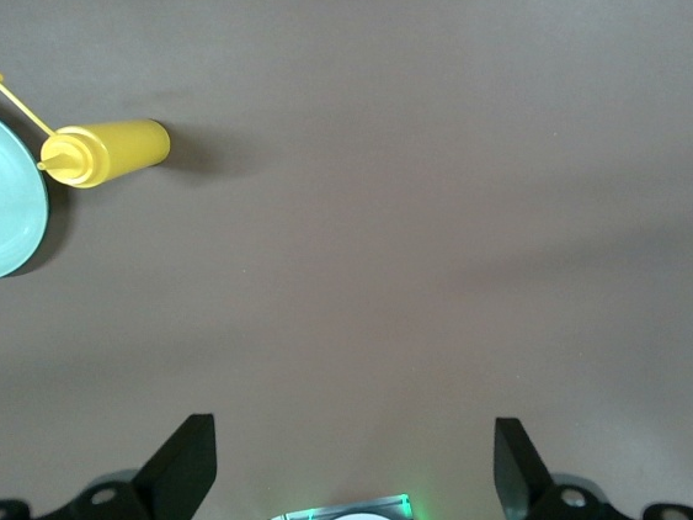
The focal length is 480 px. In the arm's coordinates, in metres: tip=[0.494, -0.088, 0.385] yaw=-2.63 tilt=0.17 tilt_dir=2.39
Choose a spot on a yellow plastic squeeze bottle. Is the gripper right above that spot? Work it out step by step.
Yellow plastic squeeze bottle: pixel (83, 157)
Spot straight below the gripper: (359, 213)
Error right in the image ≈ -0.207 m
Error up in the image ≈ 0.079 m
Image right, in the arm's axes = (cos(yaw), sin(yaw)) = (cos(-2.63), sin(-2.63)) = (-0.872, -0.490)
Image up, in the arm's axes = (-sin(yaw), cos(yaw)) = (0.490, -0.872)
Move = error right × image right + error up × image up = -0.207 × (-0.872, -0.490) + 0.079 × (0.490, -0.872) = (0.219, 0.033) m
Target = tip + move = (0.494, -0.088) + (0.219, 0.033) = (0.713, -0.055) m
Length of the move = √(0.219² + 0.033²) = 0.221 m
Lined up (within 0.02 m)? 0.221 ≥ 0.02, so no
